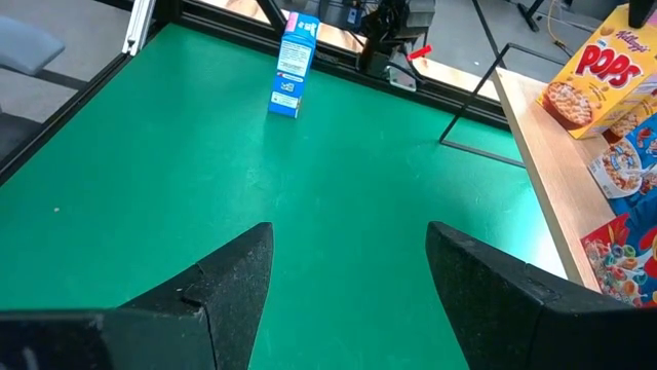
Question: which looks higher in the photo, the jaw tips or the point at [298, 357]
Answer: The jaw tips are higher in the photo.

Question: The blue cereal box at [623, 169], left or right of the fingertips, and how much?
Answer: Estimate: 27.6 cm to the right.

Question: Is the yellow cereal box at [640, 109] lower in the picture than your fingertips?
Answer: No.

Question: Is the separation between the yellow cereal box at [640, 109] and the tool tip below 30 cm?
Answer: No

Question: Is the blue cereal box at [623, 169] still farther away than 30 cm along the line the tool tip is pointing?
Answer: No

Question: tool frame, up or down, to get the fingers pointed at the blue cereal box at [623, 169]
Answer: Go down.

